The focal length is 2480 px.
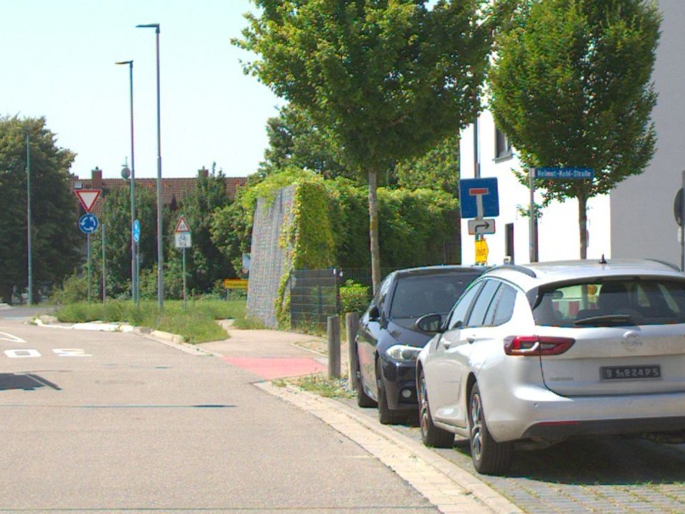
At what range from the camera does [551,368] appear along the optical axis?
16.6 metres

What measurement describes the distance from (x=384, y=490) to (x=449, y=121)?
1411 cm

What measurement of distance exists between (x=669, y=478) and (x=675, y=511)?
2.11 m

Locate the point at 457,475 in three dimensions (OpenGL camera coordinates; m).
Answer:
(0.85, -1.60, -18.22)

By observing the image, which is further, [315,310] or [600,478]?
[315,310]

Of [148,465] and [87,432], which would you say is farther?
[87,432]

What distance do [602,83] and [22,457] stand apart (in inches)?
739

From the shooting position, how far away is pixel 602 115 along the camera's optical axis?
3766cm

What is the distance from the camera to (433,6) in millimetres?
29244

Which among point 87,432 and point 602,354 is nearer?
point 602,354

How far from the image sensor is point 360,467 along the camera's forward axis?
19.0 meters

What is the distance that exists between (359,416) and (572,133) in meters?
13.2

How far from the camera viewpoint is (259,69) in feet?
99.3

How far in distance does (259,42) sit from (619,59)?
8.74 meters

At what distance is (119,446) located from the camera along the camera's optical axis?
2086 cm

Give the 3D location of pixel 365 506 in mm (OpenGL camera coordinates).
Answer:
(148, -1582, -15825)

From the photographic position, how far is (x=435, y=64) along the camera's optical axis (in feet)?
96.6

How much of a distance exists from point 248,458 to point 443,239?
5992cm

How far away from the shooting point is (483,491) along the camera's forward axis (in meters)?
16.8

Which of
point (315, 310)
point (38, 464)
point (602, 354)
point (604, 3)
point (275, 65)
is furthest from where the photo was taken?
point (315, 310)

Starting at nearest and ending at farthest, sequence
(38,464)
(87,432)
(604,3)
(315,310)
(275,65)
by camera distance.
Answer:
(38,464) < (87,432) < (275,65) < (604,3) < (315,310)

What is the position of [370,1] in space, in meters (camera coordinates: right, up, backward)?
(0.35, 3.07, -30.12)

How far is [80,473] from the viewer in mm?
18298
